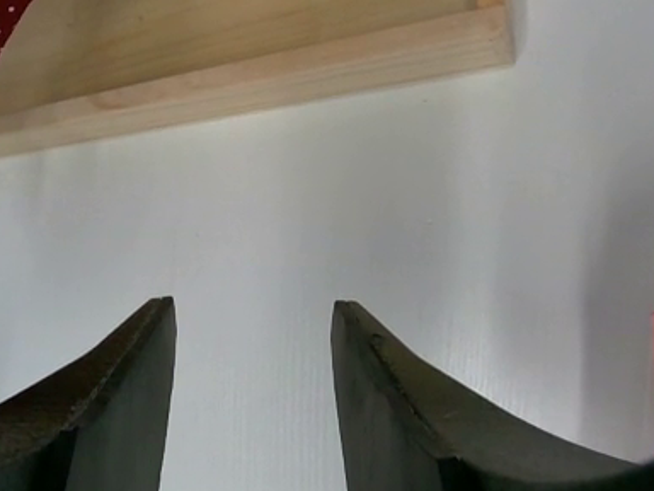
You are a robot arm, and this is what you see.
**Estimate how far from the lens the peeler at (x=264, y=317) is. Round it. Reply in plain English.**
There isn't a peeler in this view.

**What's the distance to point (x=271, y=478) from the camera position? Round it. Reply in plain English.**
45 cm or so.

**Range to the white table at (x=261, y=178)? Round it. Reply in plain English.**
The depth is 48 cm.

